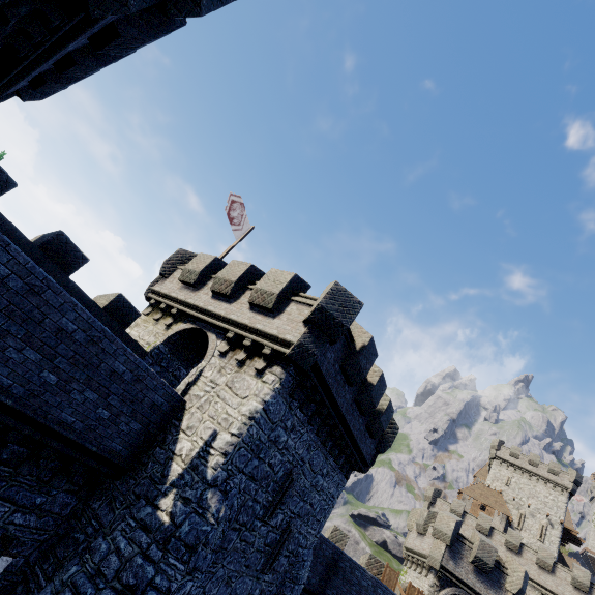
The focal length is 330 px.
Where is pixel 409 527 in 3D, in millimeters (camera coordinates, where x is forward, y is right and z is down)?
(28916, 9839, 20332)

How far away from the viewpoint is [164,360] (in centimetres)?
1450

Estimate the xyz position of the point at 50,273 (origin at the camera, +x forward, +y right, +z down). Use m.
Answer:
(10.68, -8.03, -0.75)

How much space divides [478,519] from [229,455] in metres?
44.1

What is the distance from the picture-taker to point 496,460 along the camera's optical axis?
54207mm

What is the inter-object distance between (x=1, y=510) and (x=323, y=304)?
10.3 meters

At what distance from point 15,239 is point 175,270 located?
791 cm

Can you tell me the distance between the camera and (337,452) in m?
15.2

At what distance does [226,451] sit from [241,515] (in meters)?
2.67

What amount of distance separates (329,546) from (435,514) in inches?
497

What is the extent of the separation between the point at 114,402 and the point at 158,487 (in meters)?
2.79

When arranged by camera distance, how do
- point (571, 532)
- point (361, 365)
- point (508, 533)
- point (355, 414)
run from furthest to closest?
point (571, 532)
point (508, 533)
point (355, 414)
point (361, 365)

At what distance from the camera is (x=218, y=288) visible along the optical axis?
47.2ft

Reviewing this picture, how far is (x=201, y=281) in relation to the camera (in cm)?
1575

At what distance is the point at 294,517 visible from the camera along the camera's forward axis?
13281 mm

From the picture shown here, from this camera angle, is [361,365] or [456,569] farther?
[456,569]

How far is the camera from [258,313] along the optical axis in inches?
506

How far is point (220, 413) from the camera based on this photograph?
10665 mm

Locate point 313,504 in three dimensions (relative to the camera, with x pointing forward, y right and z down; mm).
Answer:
(14387, 671, 9127)

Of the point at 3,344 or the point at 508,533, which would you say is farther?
the point at 508,533

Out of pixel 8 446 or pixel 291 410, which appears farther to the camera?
pixel 291 410

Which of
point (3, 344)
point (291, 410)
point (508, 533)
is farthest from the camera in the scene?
point (508, 533)

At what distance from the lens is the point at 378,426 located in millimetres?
16024
